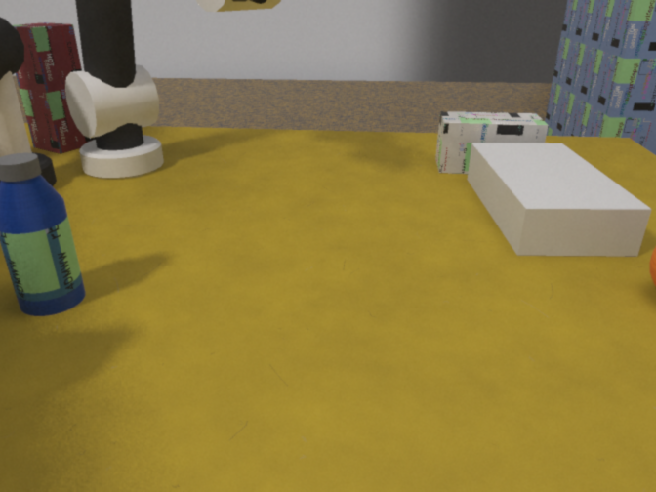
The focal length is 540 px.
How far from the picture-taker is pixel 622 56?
121.4cm

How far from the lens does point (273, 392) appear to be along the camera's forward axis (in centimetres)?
36.1

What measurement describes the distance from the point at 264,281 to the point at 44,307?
0.184 meters

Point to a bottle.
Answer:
[35, 238]

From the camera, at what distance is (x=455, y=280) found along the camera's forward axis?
19.50 inches

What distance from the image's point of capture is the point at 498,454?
1.040 ft

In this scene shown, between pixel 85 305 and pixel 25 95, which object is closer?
pixel 85 305

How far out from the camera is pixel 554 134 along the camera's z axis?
1.641 metres

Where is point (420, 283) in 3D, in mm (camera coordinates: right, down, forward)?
(84, 34, 490)

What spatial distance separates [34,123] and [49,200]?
520mm

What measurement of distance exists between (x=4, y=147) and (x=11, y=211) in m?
0.314

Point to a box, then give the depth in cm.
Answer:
(482,132), 72.9 cm

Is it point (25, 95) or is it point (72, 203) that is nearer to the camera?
point (72, 203)

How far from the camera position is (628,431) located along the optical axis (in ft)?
1.095

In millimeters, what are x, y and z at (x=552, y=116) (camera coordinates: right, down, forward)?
(691, -399, 1676)

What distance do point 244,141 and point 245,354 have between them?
1.892 ft

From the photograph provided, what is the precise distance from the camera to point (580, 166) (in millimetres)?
627

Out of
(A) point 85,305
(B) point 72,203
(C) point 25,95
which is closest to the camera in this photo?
(A) point 85,305

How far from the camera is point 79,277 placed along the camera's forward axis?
1.491ft
